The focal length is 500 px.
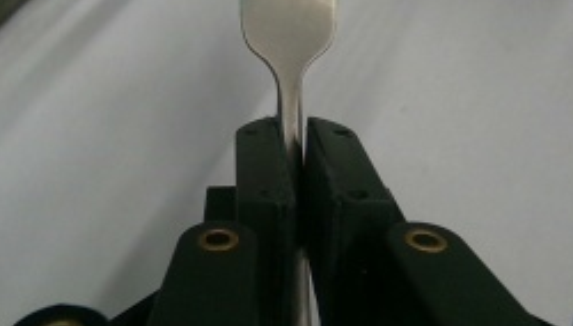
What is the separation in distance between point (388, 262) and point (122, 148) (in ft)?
0.32

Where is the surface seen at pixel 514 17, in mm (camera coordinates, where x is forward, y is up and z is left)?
(181, 53, -81)

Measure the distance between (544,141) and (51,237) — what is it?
0.483ft

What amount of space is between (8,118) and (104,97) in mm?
30

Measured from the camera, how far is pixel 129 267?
0.13 m

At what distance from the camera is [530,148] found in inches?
6.18

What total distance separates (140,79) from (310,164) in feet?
0.27

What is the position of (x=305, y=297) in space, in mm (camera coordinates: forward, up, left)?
(87, -23, -3)

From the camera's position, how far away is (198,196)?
0.459 ft

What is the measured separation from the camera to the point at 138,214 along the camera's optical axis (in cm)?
13.6

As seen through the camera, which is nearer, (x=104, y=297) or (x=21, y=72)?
(x=104, y=297)

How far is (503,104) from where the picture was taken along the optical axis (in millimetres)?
163

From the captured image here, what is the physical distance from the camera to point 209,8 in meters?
0.17

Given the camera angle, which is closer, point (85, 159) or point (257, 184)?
point (257, 184)

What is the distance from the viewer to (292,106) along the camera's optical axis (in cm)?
10.0

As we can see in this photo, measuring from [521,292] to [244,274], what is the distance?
101mm

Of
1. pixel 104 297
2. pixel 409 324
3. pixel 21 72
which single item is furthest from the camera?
pixel 21 72

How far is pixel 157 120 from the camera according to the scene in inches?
5.87

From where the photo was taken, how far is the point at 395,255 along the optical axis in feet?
0.22

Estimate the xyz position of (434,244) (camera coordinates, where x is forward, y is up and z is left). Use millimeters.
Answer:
(71, -11, -20)

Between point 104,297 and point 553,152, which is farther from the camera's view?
point 553,152

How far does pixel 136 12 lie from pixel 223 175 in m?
0.07

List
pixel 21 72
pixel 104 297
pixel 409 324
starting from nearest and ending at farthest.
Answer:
pixel 409 324, pixel 104 297, pixel 21 72
